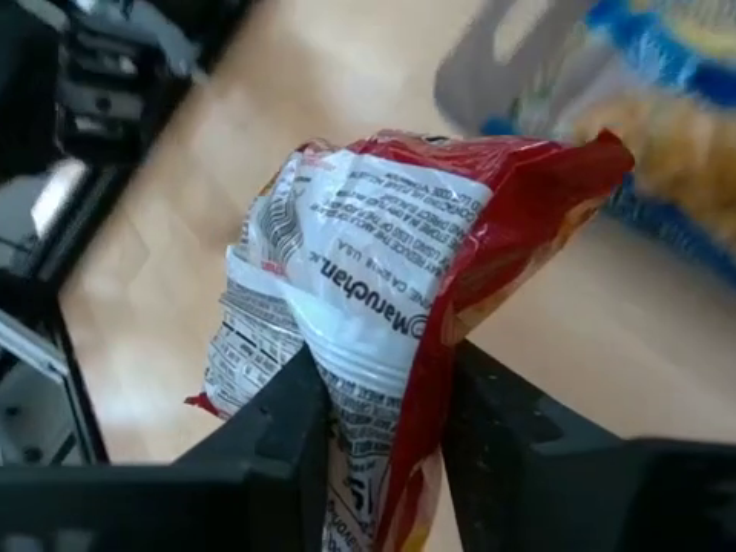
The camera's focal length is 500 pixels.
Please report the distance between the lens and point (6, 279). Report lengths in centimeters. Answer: Estimated at 53.4 centimeters.
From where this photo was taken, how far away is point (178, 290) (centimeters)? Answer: About 44.4 centimeters.
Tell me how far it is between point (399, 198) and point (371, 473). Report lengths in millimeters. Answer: 52 millimeters or so.
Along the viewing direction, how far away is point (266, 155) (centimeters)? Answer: Close to 42.7 centimeters.
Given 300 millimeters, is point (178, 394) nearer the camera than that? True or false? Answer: False.
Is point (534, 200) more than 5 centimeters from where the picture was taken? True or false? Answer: True.
